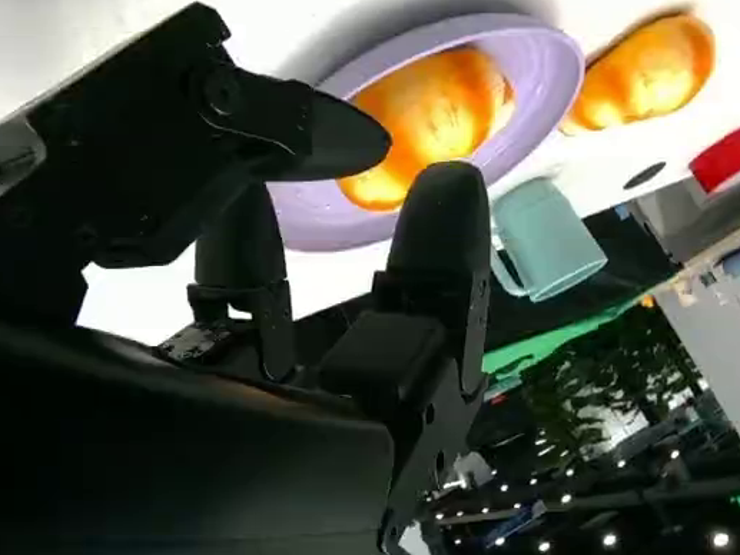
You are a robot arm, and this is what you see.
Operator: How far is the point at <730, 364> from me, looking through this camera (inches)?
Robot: Estimated at 94.4 inches.
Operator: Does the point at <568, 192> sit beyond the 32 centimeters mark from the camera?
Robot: Yes
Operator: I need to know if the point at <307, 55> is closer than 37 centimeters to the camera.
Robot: Yes
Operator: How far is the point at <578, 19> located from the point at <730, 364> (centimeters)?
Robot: 263.5 centimeters or so.
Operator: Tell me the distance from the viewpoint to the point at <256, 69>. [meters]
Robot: I'd estimate 0.231 meters.
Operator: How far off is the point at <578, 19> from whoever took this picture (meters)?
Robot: Roughly 0.299 meters from the viewpoint.
